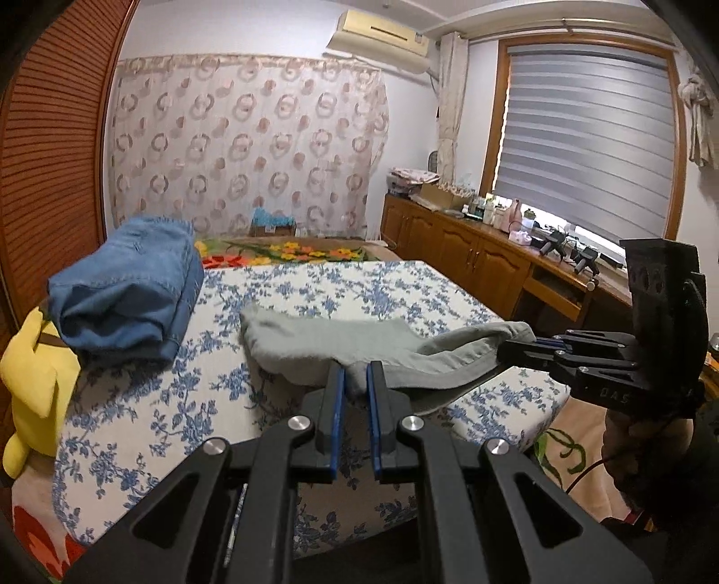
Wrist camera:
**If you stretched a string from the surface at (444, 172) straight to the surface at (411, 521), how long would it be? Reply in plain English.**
The distance is about 7.7 feet.

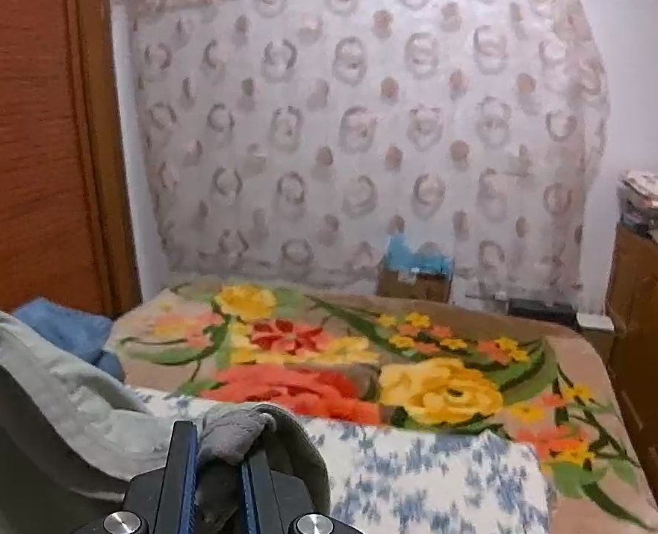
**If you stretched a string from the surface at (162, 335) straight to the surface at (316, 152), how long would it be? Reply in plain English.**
The distance is about 4.0 feet.

